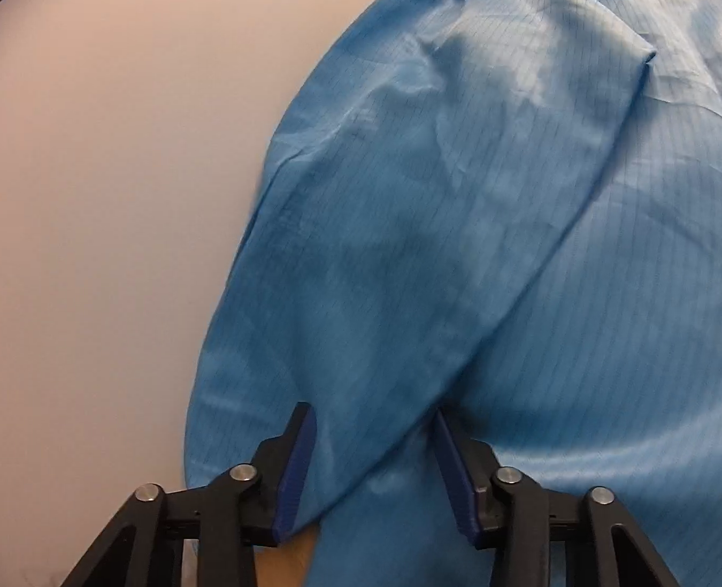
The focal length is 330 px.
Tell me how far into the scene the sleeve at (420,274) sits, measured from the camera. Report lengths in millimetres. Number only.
107
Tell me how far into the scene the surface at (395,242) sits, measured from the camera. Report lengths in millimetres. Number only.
113
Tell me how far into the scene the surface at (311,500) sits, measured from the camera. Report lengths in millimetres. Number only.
110
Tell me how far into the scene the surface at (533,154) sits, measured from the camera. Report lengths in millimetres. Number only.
95
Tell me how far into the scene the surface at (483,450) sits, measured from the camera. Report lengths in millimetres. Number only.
79
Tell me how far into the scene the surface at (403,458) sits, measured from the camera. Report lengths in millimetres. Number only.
104
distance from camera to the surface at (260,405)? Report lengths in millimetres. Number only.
130
